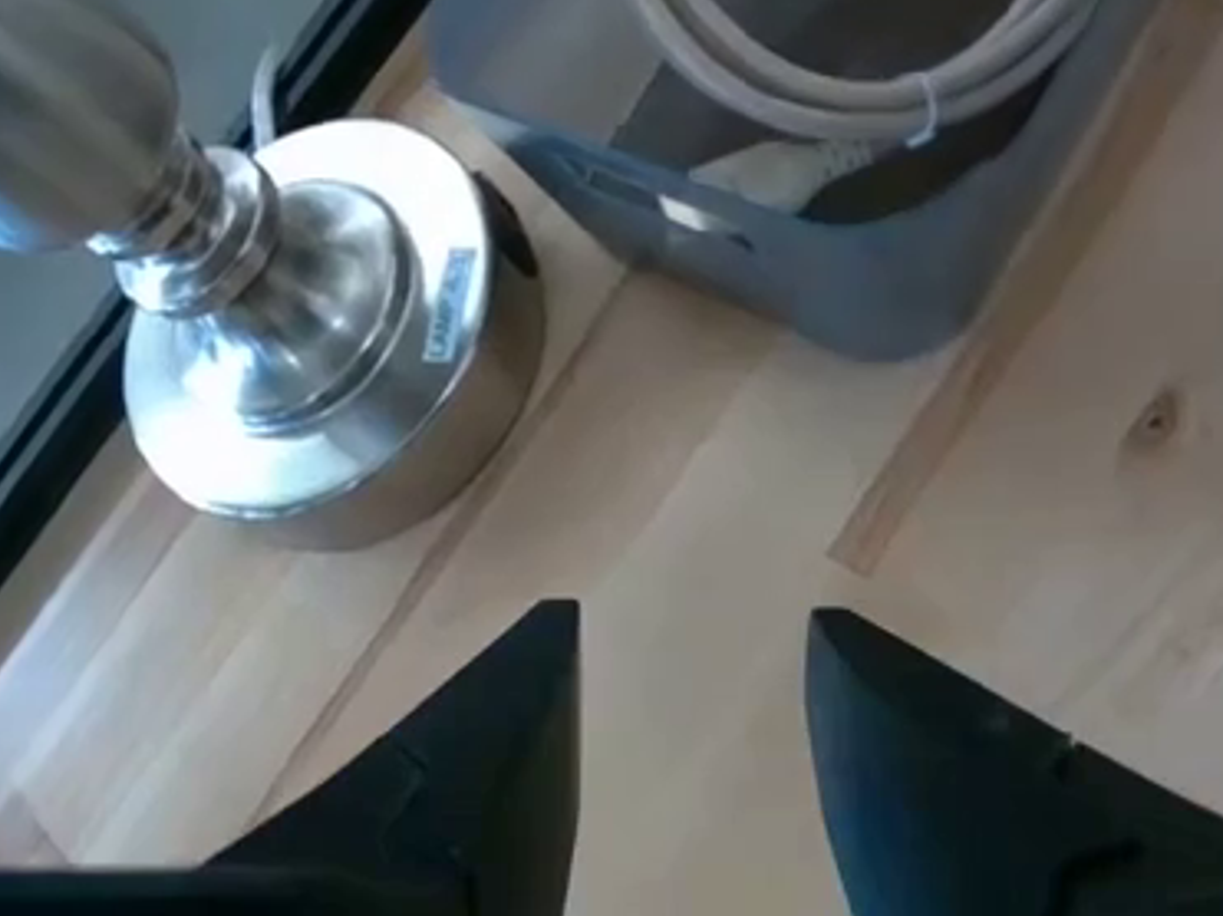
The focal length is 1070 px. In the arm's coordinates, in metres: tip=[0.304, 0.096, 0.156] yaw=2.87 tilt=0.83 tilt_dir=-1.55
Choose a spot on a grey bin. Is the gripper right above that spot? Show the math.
Grey bin: pixel (918, 229)
Spot straight below the gripper: (853, 819)
Gap right in the picture ≈ 0.031 m
Gap up in the picture ≈ 0.107 m
Picture right, in the arm's axes = (cos(yaw), sin(yaw)) = (cos(2.87), sin(2.87)) = (-0.963, 0.268)
Picture up, in the arm's axes = (-sin(yaw), cos(yaw)) = (-0.268, -0.963)
Move = gap right × picture right + gap up × picture up = 0.031 × (-0.963, 0.268) + 0.107 × (-0.268, -0.963) = (-0.059, -0.095) m
Target = tip + move = (0.304, 0.096) + (-0.059, -0.095) = (0.245, 0.001) m
Distance to move = √((-0.059)² + (-0.095)²) = 0.112 m
Lined up (within 0.02 m)? 0.112 ≥ 0.02, so no
